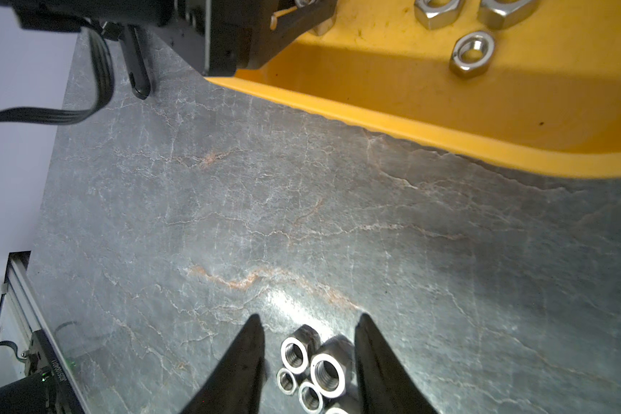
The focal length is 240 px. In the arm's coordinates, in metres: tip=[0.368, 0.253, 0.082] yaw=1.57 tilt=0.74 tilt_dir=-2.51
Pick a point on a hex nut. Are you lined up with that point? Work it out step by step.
Hex nut: pixel (479, 40)
Going straight down, the gripper lands at: (358, 288)
Offset right in the image ≈ 0.069 m
Offset up in the image ≈ 0.127 m
Image right, in the arm's axes = (cos(yaw), sin(yaw)) = (cos(1.57), sin(1.57)) = (0.001, 1.000)
Image up, in the arm's axes = (-sin(yaw), cos(yaw)) = (-1.000, 0.001)
Move = offset right × image right + offset up × image up = 0.069 × (0.001, 1.000) + 0.127 × (-1.000, 0.001) = (-0.127, 0.069) m
Target = tip + move = (0.368, 0.253) + (-0.127, 0.069) = (0.241, 0.322) m
Distance to move = √((-0.127)² + 0.069²) = 0.145 m
Lined up (within 0.02 m)? 0.145 ≥ 0.02, so no
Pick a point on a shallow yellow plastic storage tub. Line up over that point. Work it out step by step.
Shallow yellow plastic storage tub: pixel (553, 114)
Going straight down, the gripper lands at: (358, 288)
Offset right in the image ≈ 0.097 m
Offset up in the image ≈ 0.087 m
Image right, in the arm's axes = (cos(yaw), sin(yaw)) = (cos(1.57), sin(1.57)) = (0.001, 1.000)
Image up, in the arm's axes = (-sin(yaw), cos(yaw)) = (-1.000, 0.001)
Move = offset right × image right + offset up × image up = 0.097 × (0.001, 1.000) + 0.087 × (-1.000, 0.001) = (-0.087, 0.097) m
Target = tip + move = (0.368, 0.253) + (-0.087, 0.097) = (0.281, 0.350) m
Distance to move = √((-0.087)² + 0.097²) = 0.130 m
Lined up before the move (within 0.02 m)? 0.130 ≥ 0.02, so no
